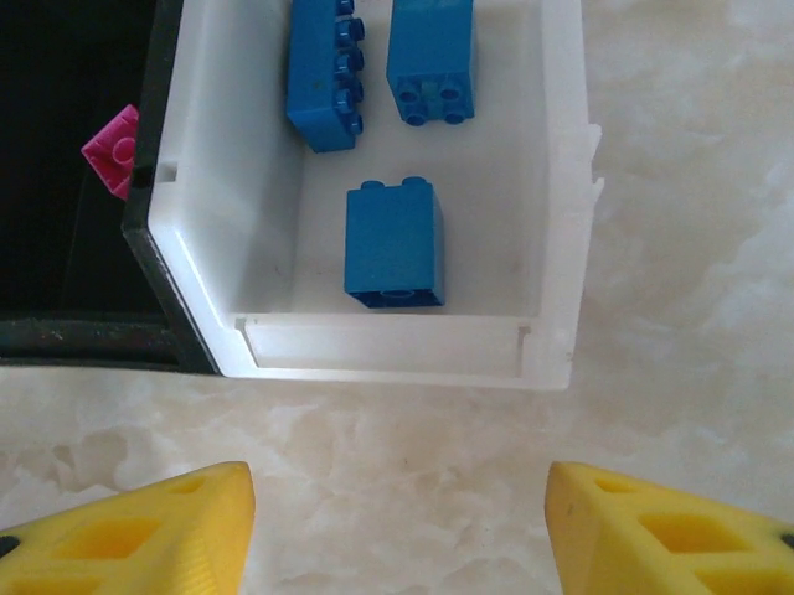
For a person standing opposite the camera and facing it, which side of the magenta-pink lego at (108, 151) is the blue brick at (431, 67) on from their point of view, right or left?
left

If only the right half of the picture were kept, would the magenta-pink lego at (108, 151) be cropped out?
yes

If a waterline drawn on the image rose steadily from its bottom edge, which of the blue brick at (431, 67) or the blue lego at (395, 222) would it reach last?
the blue brick

